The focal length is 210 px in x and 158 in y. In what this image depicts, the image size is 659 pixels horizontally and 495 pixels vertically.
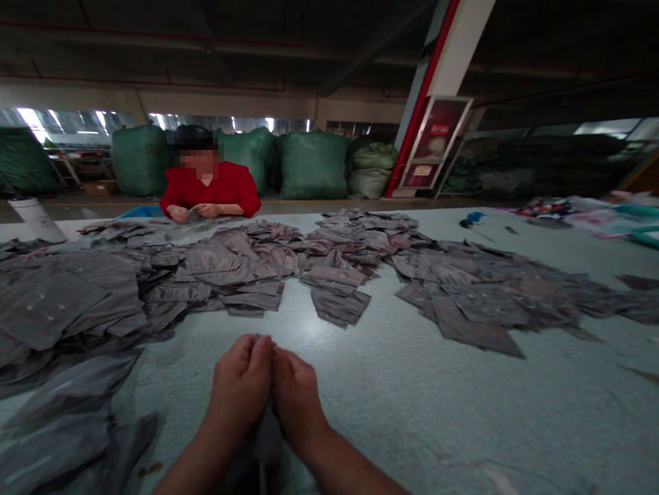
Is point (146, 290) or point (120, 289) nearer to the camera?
point (120, 289)

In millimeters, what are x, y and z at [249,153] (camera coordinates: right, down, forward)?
(-1433, -2244, 3499)

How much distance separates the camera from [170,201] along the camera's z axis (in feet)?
2.848

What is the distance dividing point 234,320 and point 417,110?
16.744 feet

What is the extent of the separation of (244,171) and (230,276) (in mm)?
845

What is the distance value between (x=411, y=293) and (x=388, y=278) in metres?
0.086

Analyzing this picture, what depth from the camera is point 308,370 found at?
25.7 cm

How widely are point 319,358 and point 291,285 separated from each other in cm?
23.2

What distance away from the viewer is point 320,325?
0.461 meters

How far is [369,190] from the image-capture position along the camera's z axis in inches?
197.89

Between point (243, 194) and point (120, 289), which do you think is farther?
point (243, 194)

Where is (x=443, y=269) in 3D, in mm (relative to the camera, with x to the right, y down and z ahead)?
(332, 84, 702)

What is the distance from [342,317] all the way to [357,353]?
94 millimetres

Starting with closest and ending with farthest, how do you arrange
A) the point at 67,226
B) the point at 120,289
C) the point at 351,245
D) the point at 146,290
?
the point at 120,289 < the point at 146,290 < the point at 351,245 < the point at 67,226

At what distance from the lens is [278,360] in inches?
9.54

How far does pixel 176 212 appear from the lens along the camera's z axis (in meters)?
0.728

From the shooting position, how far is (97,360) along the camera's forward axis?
28.6 cm

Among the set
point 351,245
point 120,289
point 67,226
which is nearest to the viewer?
point 120,289

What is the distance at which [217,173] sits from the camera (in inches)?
37.45

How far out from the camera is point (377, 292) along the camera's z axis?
1.949 feet

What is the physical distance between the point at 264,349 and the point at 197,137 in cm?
111.5

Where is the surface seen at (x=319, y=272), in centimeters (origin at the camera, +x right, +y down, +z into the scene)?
(-3.2, 9.6, 62.3)
